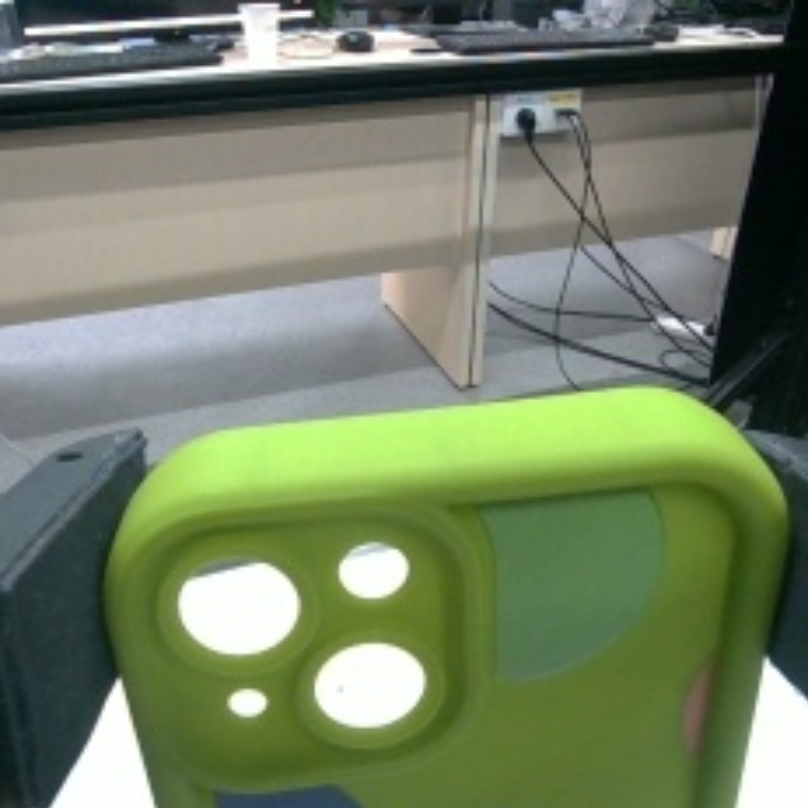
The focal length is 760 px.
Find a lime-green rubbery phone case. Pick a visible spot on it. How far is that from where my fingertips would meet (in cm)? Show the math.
Where the fingertips would meet: pixel (436, 471), depth ≈ 11.4 cm
Lime-green rubbery phone case: pixel (442, 599), depth ≈ 8.5 cm
Forward = object depth - fingertip depth = 8.5 - 11.4 = -2.9 cm
Right of the fingertips ≈ -0.2 cm
Down from the fingertips ≈ 1.3 cm
Total distance = sqrt(forward^2 + right^2 + down^2) = sqrt((-2.9)^2 + (-0.2)^2 + 1.3^2) = 3.2 cm
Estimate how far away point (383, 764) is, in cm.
9.1
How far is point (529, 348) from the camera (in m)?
1.983
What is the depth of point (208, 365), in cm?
203.4
